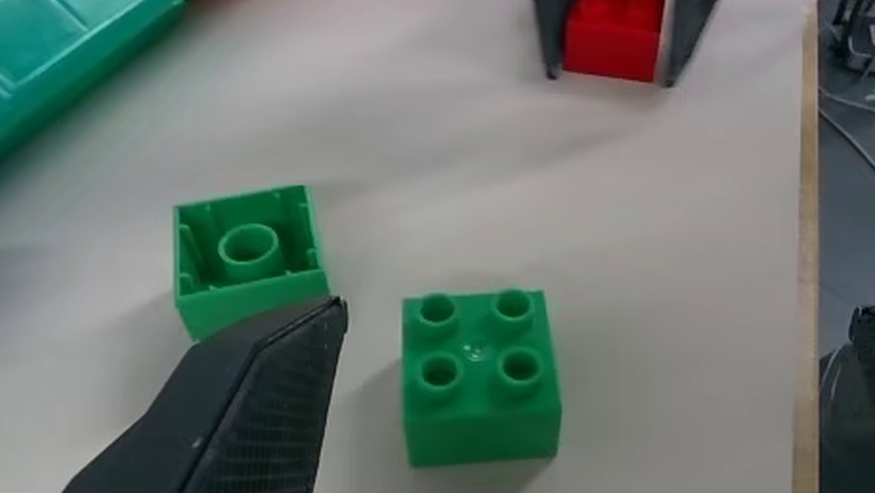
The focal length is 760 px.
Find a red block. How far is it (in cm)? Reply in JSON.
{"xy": [612, 37], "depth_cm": 25.5}
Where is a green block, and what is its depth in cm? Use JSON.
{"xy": [480, 377], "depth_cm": 15.4}
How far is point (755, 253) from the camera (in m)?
0.21
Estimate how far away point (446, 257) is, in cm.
20.4
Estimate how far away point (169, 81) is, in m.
0.26
